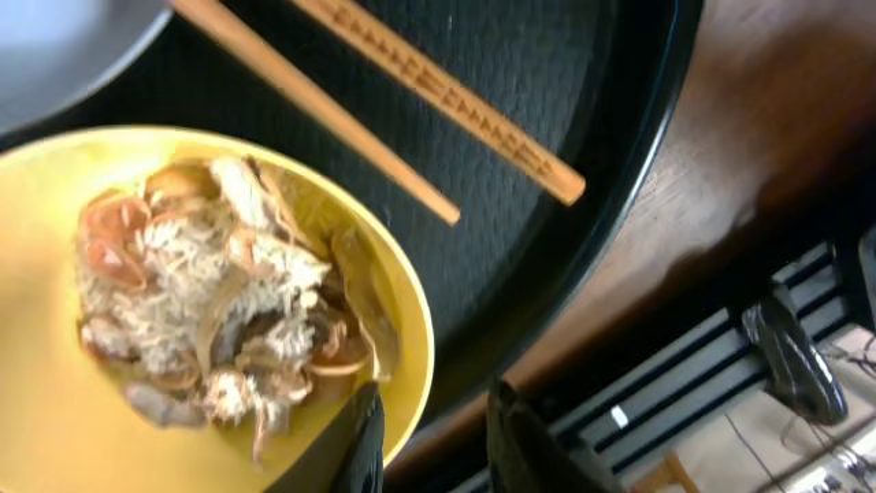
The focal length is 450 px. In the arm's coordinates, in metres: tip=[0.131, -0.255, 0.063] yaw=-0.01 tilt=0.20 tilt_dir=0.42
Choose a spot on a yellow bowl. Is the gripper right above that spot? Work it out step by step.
Yellow bowl: pixel (80, 445)
Spot straight below the gripper: (413, 318)
Error right in the picture ≈ -0.096 m
Error up in the picture ≈ -0.034 m
Picture right, in the arm's axes = (cos(yaw), sin(yaw)) = (cos(-0.01), sin(-0.01)) = (1.000, -0.010)
Picture up, in the arm's axes = (-sin(yaw), cos(yaw)) = (0.010, 1.000)
Move = error right × picture right + error up × picture up = -0.096 × (1.000, -0.010) + (-0.034) × (0.010, 1.000) = (-0.096, -0.033) m
Goal = tip + move = (0.131, -0.255) + (-0.096, -0.033) = (0.035, -0.288) m
Distance to move = √((-0.096)² + (-0.033)²) = 0.102 m
Lined up (within 0.02 m)? 0.102 ≥ 0.02, so no
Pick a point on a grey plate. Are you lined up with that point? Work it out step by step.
Grey plate: pixel (71, 40)
Spot straight below the gripper: (413, 318)
Error right in the picture ≈ -0.084 m
Error up in the picture ≈ 0.073 m
Picture right, in the arm's axes = (cos(yaw), sin(yaw)) = (cos(-0.01), sin(-0.01)) = (1.000, -0.010)
Picture up, in the arm's axes = (-sin(yaw), cos(yaw)) = (0.010, 1.000)
Move = error right × picture right + error up × picture up = -0.084 × (1.000, -0.010) + 0.073 × (0.010, 1.000) = (-0.083, 0.074) m
Goal = tip + move = (0.131, -0.255) + (-0.083, 0.074) = (0.048, -0.181) m
Distance to move = √((-0.083)² + 0.074²) = 0.111 m
Lined up (within 0.02 m)? 0.111 ≥ 0.02, so no
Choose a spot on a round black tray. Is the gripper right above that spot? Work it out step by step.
Round black tray: pixel (576, 62)
Spot straight below the gripper: (413, 318)
Error right in the picture ≈ 0.059 m
Error up in the picture ≈ 0.071 m
Picture right, in the arm's axes = (cos(yaw), sin(yaw)) = (cos(-0.01), sin(-0.01)) = (1.000, -0.010)
Picture up, in the arm's axes = (-sin(yaw), cos(yaw)) = (0.010, 1.000)
Move = error right × picture right + error up × picture up = 0.059 × (1.000, -0.010) + 0.071 × (0.010, 1.000) = (0.060, 0.070) m
Goal = tip + move = (0.131, -0.255) + (0.060, 0.070) = (0.191, -0.185) m
Distance to move = √(0.060² + 0.070²) = 0.092 m
Lined up (within 0.02 m)? 0.092 ≥ 0.02, so no
